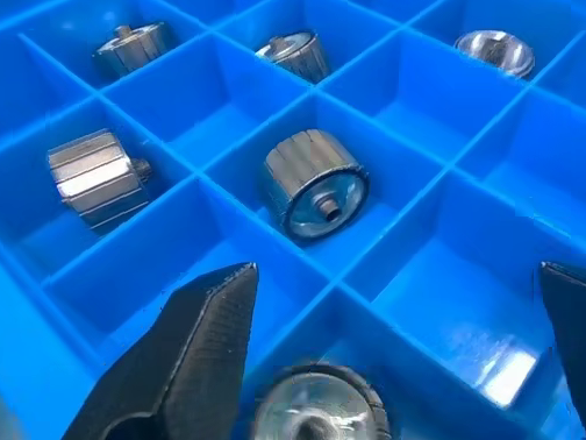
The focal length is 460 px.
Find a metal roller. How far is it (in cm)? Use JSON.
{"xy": [315, 183], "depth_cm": 14.5}
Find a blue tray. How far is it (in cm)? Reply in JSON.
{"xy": [584, 164], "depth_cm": 16.3}
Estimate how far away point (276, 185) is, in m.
0.148
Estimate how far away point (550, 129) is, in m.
0.163
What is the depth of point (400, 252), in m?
0.148
